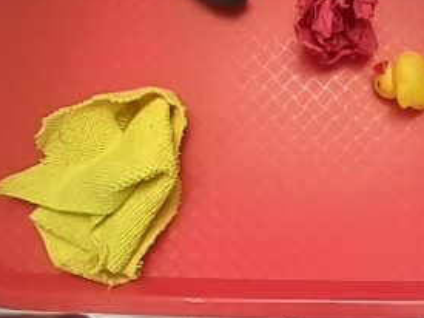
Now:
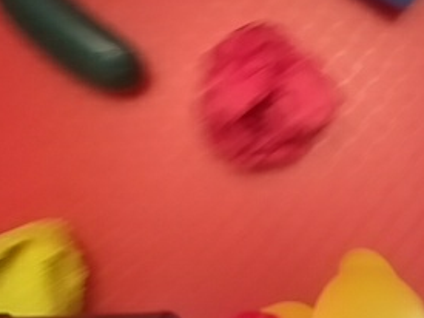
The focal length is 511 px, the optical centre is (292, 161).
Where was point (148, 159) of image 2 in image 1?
[241, 57]
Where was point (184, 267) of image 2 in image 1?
[256, 130]
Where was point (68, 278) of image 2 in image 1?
[182, 121]
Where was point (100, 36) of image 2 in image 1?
out of view
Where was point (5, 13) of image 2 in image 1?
out of view
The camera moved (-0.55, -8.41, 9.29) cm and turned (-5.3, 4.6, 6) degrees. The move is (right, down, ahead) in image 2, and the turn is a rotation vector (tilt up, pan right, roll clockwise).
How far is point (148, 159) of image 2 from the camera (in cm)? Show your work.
In image 1: (241, 57)
Lens distortion: small
Corrected for the turn = (241, 57) rotated by (5.3, -4.6, -6) degrees = (184, 13)
Disparity in y = 13 - 159 = -146 px
Pixels from centre = 13 - 161 = -148 px
Depth = (focal length · move down - pixels from centre · move ahead) / disparity = (511 · (-8.41) - (-148) · 9.29) / (-146) = (-4297.51 - (-1374.92)) / (-146) = -2922.59 / (-146) = 20.0 cm
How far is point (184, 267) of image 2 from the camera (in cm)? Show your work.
In image 1: (256, 130)
Lens distortion: small
Corrected for the turn = (256, 130) rotated by (5.3, -4.6, -6) degrees = (208, 88)
Disparity in y = 88 - 267 = -179 px
Pixels from centre = 88 - 161 = -73 px
Depth = (focal length · move down - pixels from centre · move ahead) / disparity = (511 · (-8.41) - (-73) · 9.29) / (-179) = (-4297.51 - (-678.17)) / (-179) = -3619.34 / (-179) = 20.2 cm
